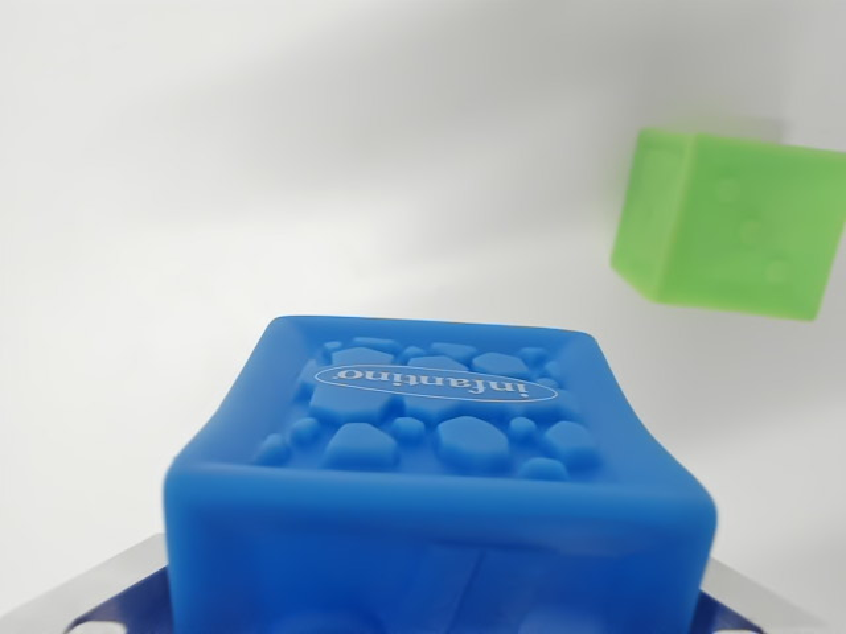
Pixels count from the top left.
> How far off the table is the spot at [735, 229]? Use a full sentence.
The spot at [735, 229] is 0.051 meters above the table.
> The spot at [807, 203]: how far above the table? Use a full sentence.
Measured up from the table, the spot at [807, 203] is at 0.051 meters.
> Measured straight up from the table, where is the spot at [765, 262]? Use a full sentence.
Relative to the table, the height of the spot at [765, 262] is 0.051 meters.
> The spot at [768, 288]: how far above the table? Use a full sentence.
The spot at [768, 288] is 0.052 meters above the table.
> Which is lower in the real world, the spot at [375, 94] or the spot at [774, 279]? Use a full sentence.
The one that's lower is the spot at [375, 94].
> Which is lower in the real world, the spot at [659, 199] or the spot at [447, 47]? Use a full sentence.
The one that's lower is the spot at [447, 47].
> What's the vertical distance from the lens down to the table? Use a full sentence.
The camera is 0.262 meters above the table.
